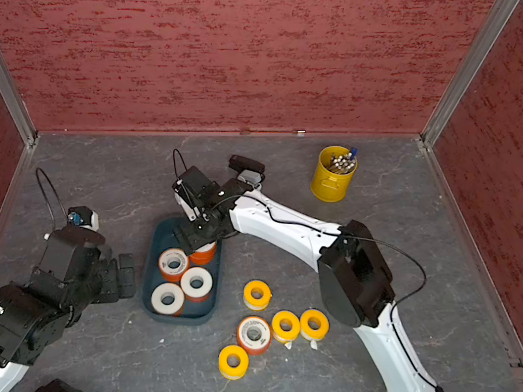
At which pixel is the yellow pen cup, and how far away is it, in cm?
(336, 164), 94.3 cm
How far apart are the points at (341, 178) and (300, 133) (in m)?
0.283
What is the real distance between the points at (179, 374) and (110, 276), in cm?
31.8
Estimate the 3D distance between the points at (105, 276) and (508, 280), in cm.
89.1
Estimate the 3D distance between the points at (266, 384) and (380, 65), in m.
0.811
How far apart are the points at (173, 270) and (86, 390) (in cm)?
28.3
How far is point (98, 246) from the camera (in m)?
0.536
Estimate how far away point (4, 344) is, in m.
0.445
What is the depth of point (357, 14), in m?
0.975
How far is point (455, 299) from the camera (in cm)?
92.7
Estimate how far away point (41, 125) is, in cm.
124.9
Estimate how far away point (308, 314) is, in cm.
87.7
